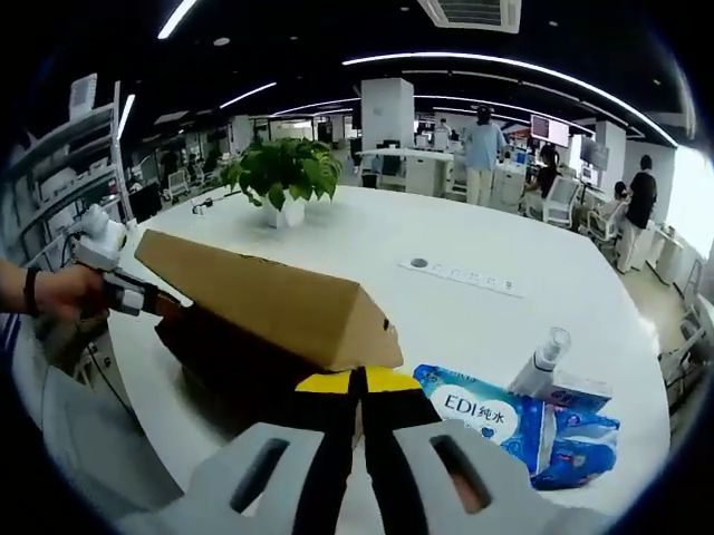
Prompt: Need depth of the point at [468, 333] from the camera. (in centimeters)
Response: I'd say 33.5 cm.

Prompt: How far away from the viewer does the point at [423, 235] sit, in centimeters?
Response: The point at [423, 235] sits about 64.0 cm away.

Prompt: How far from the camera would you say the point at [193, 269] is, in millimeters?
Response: Its depth is about 146 mm.

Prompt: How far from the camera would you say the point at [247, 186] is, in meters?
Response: 0.603 m, roughly.

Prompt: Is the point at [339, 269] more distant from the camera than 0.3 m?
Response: Yes

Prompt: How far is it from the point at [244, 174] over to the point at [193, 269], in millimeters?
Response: Approximately 549 mm.

